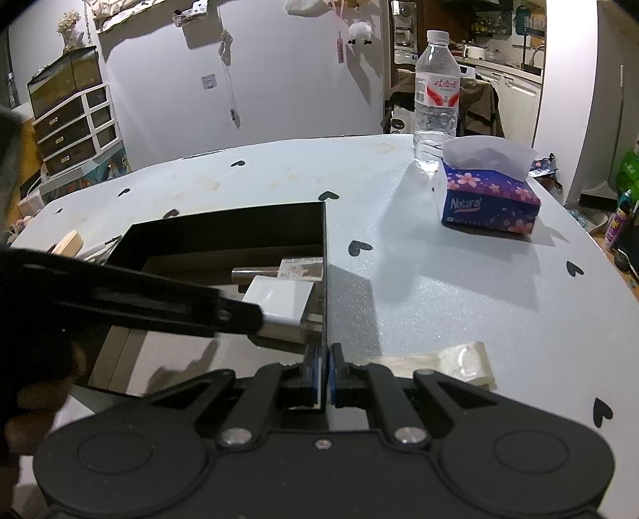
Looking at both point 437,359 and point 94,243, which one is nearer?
point 437,359

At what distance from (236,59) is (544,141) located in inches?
65.26

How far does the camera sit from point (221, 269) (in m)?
0.286

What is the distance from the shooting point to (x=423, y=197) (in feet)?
1.205

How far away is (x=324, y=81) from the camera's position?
3.042 ft

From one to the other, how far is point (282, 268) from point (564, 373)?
256 millimetres

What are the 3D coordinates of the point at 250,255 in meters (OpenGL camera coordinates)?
(-0.071, 0.021, -0.275)

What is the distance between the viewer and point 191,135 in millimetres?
1030

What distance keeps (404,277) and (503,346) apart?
0.358 feet

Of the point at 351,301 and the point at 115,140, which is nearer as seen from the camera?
the point at 351,301

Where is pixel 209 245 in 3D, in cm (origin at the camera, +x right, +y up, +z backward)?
(-11.0, 3.1, -26.8)

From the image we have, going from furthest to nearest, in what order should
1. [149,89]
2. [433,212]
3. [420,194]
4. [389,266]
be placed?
[149,89] > [420,194] > [433,212] > [389,266]

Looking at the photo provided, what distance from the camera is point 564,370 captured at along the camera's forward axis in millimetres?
175

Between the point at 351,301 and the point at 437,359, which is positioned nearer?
the point at 437,359

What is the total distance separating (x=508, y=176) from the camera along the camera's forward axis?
0.285 meters

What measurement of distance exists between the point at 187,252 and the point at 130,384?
0.139m

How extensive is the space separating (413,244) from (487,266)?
0.081 metres

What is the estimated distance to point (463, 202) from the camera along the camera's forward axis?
11.41 inches

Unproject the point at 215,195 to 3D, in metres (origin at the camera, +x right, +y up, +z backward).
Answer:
(-0.166, 0.123, -0.416)

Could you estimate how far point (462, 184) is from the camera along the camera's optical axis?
281 millimetres

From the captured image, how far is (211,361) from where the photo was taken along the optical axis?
0.702 ft

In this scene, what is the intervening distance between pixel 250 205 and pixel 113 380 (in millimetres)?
275

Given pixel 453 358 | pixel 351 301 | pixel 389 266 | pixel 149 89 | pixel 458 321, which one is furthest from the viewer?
pixel 149 89
